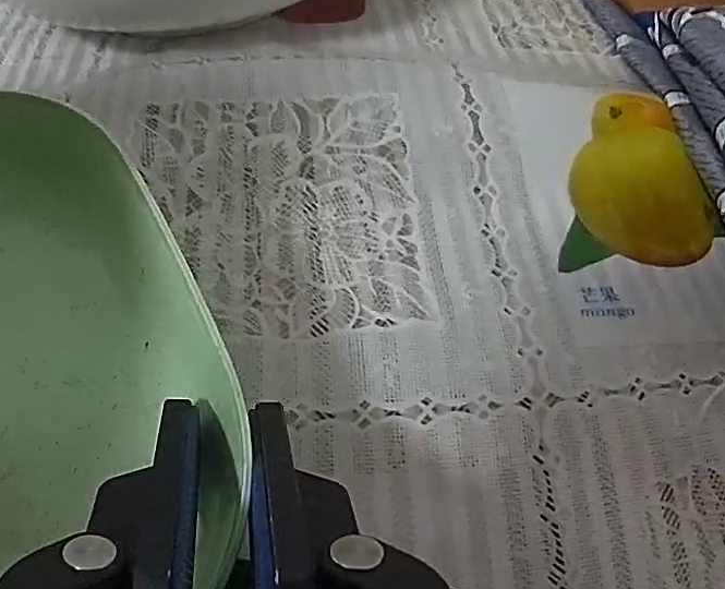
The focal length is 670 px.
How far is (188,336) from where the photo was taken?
0.126m

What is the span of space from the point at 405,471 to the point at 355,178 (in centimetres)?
8.5

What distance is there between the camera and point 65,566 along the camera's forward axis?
6.9cm

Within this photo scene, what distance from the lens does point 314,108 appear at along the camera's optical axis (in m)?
0.202

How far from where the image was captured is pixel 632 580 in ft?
0.433

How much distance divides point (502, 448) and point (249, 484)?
2.67 inches

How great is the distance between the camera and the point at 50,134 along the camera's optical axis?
14.1 centimetres

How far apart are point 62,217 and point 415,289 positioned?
89mm

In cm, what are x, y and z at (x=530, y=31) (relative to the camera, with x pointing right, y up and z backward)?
(6.9, 9.9, -24.2)

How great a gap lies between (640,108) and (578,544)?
142 mm

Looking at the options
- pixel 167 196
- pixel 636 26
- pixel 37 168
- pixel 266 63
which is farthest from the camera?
pixel 636 26

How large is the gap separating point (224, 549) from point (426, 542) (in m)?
0.048

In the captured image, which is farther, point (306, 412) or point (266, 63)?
point (266, 63)

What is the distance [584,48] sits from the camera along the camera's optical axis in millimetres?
240

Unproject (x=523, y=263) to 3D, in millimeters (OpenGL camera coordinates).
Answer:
(44, 8, -179)

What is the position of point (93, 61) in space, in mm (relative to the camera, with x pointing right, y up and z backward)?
(-95, 84, -217)

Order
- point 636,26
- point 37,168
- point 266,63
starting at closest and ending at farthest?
point 37,168
point 266,63
point 636,26

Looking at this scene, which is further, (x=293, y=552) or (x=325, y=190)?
(x=325, y=190)

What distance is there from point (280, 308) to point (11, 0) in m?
0.147

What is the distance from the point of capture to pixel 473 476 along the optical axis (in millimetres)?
144

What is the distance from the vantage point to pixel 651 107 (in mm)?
209

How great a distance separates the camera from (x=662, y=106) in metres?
0.210
